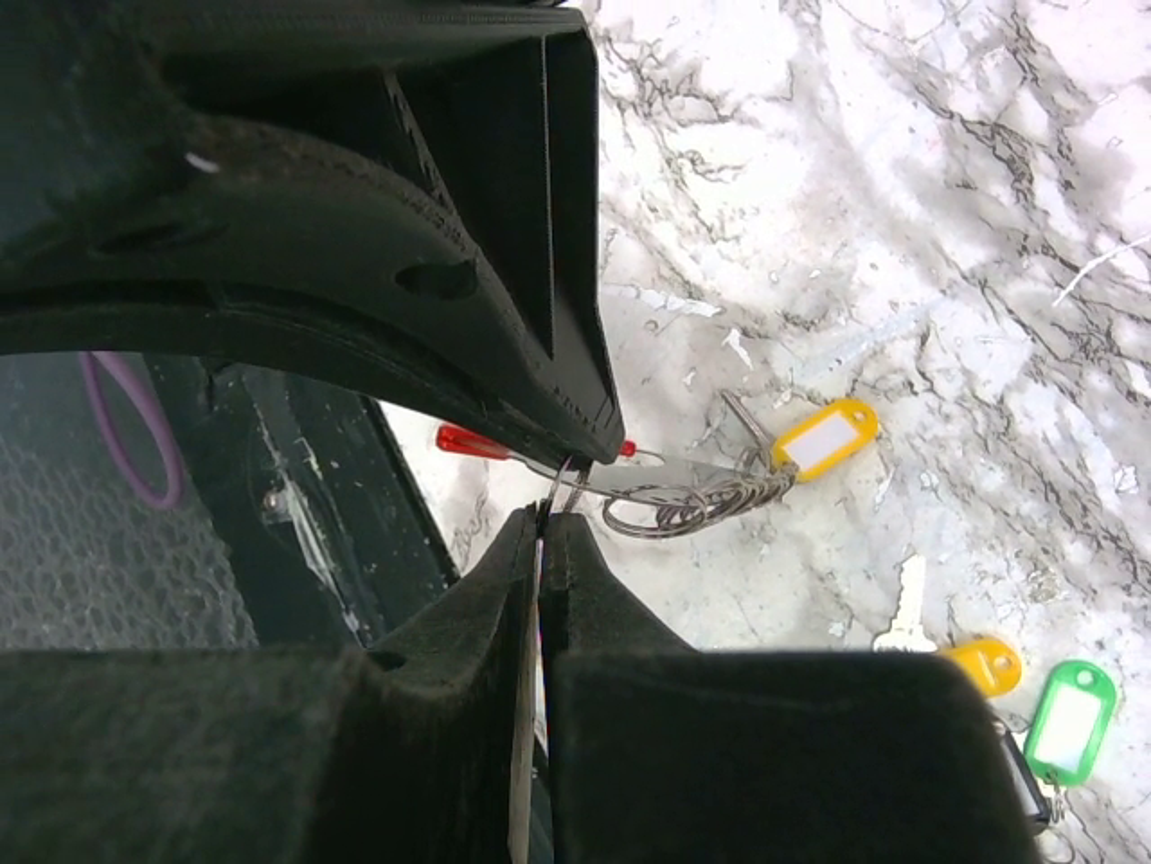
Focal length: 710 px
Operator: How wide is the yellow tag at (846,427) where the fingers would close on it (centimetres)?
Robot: 2.2
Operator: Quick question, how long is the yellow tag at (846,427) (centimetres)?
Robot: 3.9
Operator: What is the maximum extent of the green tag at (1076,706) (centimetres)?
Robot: 4.8
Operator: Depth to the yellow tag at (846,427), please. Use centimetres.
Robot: 29.8
